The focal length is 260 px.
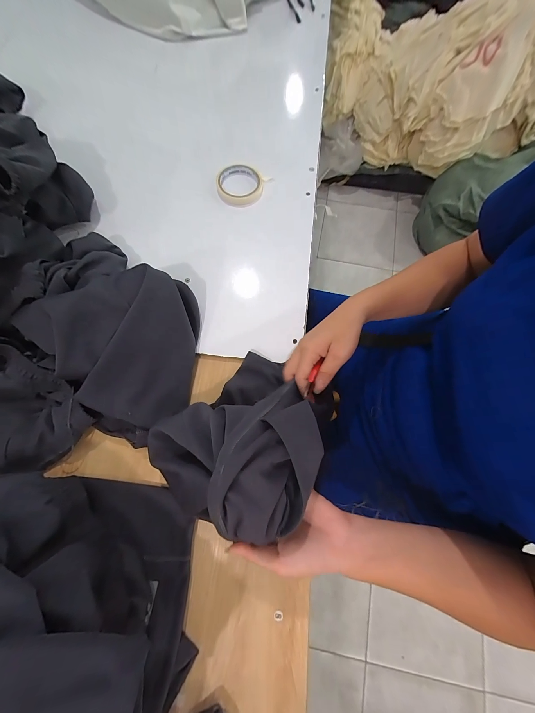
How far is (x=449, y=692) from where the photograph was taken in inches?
34.34

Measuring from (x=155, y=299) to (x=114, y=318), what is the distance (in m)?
0.059

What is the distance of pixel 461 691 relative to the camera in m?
0.873

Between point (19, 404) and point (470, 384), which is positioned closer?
point (470, 384)

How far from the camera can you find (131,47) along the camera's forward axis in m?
0.715

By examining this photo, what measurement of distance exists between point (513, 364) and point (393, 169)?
158.8 centimetres

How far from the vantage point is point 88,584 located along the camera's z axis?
267 mm

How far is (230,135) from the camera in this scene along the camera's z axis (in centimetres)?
100.7

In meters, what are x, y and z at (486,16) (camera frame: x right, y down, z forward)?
(0.836, -1.297, 0.976)

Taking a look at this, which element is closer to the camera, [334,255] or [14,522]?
[14,522]

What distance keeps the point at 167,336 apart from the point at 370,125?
1.525 m

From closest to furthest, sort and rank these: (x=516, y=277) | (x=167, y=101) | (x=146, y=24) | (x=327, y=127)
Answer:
1. (x=516, y=277)
2. (x=146, y=24)
3. (x=167, y=101)
4. (x=327, y=127)

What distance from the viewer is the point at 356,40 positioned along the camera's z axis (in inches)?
48.97

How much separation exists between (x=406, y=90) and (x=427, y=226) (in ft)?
1.884

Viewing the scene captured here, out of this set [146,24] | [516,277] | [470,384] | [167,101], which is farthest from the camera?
[167,101]

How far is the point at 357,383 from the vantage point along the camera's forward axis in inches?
17.18

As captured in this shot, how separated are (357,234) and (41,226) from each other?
1.366 meters

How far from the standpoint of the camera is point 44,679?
199 millimetres

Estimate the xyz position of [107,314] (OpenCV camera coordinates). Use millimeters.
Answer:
(-210, -55, 337)

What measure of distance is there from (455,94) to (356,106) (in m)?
0.451

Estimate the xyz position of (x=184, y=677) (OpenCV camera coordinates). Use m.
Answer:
(-0.100, 0.386, 0.308)

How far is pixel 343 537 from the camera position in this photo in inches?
10.49

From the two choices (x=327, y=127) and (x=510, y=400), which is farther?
(x=327, y=127)
